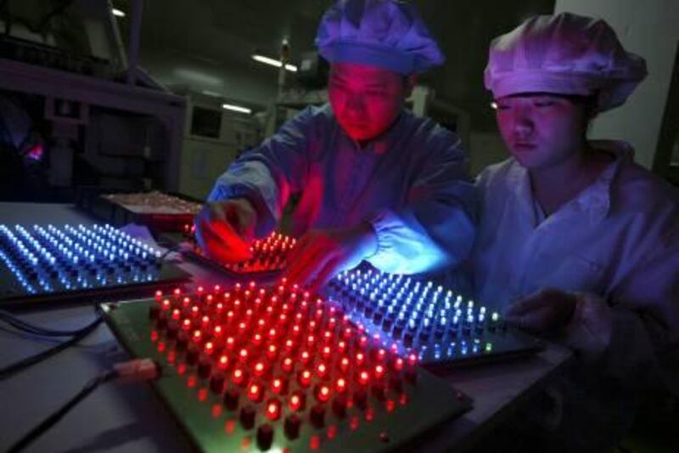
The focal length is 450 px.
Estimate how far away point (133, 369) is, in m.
0.502
